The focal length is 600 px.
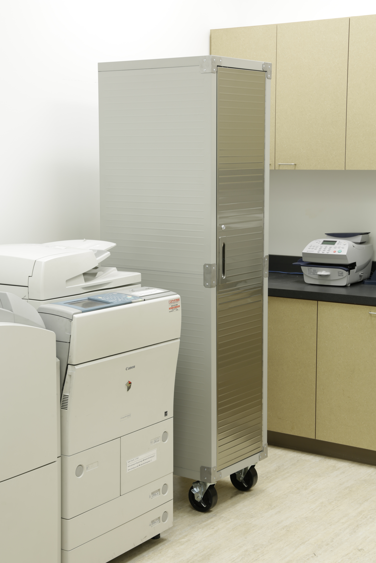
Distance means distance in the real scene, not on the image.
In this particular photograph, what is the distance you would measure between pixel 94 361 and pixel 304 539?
3.92 feet

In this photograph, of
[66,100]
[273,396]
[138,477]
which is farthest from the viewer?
[273,396]

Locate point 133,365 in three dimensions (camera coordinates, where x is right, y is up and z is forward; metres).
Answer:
(-0.20, -0.30, 2.19)

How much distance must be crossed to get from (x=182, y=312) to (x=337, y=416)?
3.82ft

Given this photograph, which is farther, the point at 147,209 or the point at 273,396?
the point at 273,396

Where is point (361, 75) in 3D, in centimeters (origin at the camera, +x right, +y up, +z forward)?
(92, 110, 321)

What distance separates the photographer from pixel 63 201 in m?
2.82

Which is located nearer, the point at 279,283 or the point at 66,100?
the point at 66,100

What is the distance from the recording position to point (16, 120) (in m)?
2.54

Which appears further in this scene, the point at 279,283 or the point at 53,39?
the point at 279,283

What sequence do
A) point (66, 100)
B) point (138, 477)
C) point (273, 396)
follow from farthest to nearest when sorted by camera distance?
point (273, 396) > point (66, 100) > point (138, 477)

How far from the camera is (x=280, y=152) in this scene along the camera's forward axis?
3.49 metres

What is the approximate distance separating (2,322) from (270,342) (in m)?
1.91

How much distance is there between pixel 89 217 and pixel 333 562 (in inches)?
73.0

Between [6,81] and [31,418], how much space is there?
1411 mm

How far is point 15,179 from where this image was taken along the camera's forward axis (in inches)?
101

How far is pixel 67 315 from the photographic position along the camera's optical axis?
6.41 ft

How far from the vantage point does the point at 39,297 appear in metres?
2.06

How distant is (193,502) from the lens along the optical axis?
8.93 feet

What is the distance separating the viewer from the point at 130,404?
87.7 inches

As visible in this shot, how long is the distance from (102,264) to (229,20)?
80.0 inches

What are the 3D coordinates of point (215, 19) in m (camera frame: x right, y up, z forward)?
(0.17, 1.63, 3.75)

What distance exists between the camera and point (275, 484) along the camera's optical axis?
2.97m
